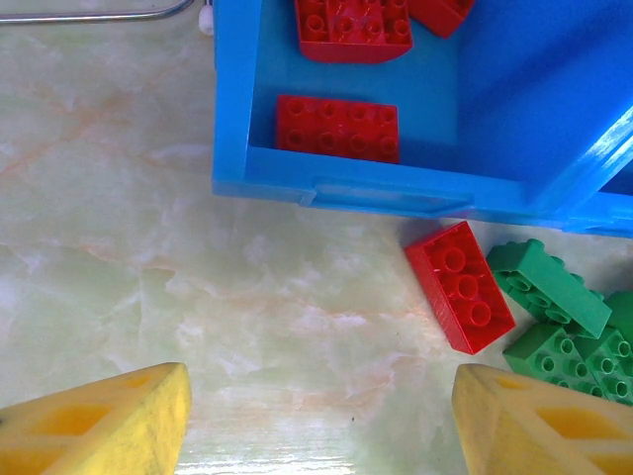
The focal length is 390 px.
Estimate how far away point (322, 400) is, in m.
0.202
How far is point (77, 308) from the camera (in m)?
0.180
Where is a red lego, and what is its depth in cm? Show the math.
Pixel: (449, 264)
Endpoints: (434, 233), (488, 344)
Apparent span = √((488 − 434)² + (344 − 233)²) = 123 px
Actual span ≈ 6.6 cm
Depth = focal length × actual span ÷ apparent span = 390 × 6.6 ÷ 123 = 20.9 cm
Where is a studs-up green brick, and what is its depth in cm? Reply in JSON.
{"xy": [535, 277], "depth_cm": 20.5}
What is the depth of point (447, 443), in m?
0.216
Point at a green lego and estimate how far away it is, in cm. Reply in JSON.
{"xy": [607, 356], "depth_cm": 22.5}
